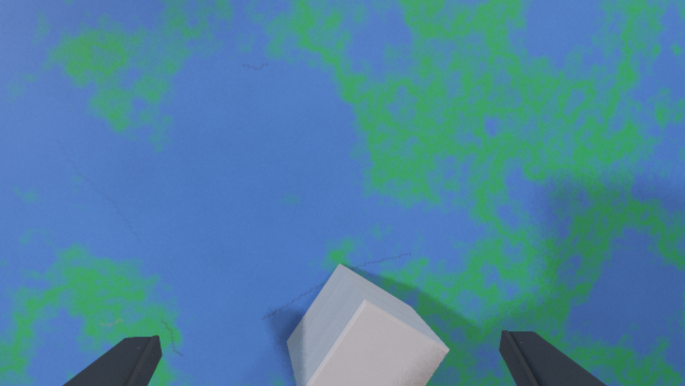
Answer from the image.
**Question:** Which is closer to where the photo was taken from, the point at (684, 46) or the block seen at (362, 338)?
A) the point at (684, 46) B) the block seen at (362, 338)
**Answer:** B)

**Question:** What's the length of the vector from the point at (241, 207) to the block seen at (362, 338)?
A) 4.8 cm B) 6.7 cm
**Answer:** A)

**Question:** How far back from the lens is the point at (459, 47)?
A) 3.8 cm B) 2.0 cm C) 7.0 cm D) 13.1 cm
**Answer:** D)

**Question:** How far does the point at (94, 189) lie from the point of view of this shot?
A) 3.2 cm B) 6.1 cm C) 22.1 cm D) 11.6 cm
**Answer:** D)

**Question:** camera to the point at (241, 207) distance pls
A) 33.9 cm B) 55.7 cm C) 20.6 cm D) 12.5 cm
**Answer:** D)

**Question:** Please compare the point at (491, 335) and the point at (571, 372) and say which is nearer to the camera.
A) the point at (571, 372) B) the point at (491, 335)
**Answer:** A)

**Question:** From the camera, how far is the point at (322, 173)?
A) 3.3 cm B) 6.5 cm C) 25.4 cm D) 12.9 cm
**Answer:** D)

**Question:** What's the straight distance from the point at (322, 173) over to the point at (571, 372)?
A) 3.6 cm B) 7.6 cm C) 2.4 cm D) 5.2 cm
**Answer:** B)

